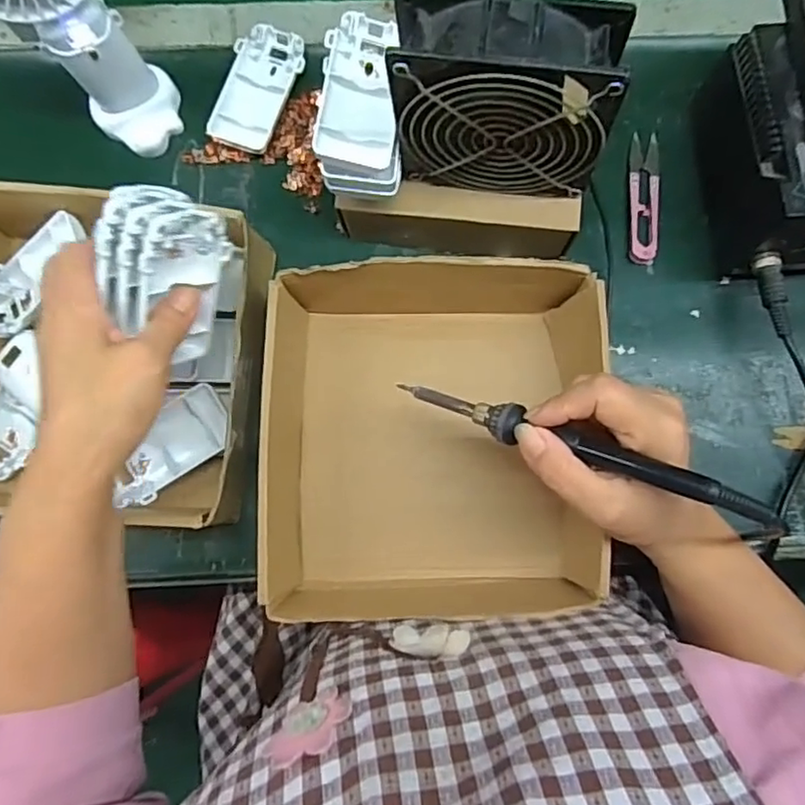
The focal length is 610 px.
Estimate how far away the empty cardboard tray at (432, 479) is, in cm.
40.1
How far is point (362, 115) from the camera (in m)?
0.357
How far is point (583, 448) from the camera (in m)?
0.313
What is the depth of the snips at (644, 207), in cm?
45.6
